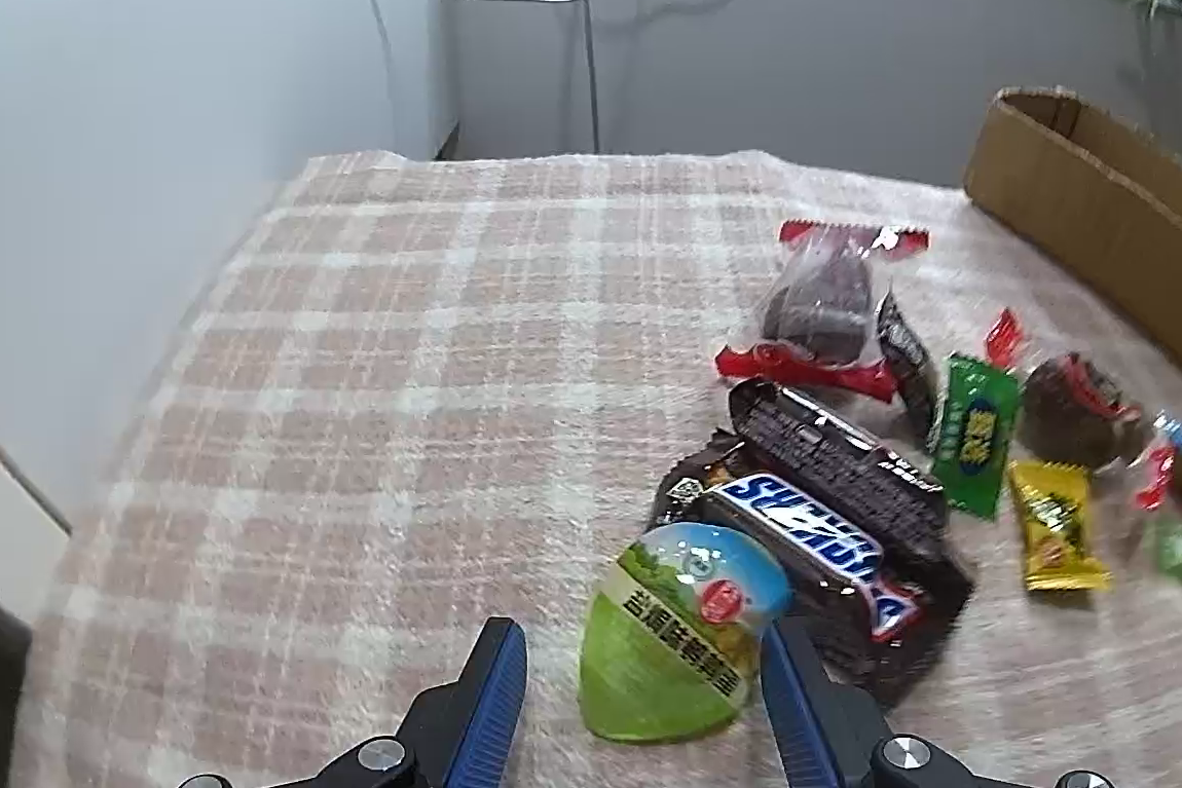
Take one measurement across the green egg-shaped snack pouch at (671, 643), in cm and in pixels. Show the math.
True size ≈ 4.9 cm
Opposite edges: (629, 740), (722, 528)
Apparent size = √((722 − 629)² + (740 − 528)²) = 232 px
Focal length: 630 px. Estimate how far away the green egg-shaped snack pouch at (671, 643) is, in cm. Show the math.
Distance from the camera = focal length × true size ÷ apparent size = 630 × 4.9 ÷ 232 = 13.3 cm
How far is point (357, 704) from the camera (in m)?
0.124
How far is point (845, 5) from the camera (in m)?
0.509
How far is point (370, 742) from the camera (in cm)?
7.4
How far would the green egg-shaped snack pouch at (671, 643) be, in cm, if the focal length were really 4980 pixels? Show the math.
Distance from the camera = focal length × true size ÷ apparent size = 4980 × 4.9 ÷ 232 = 105.2 cm
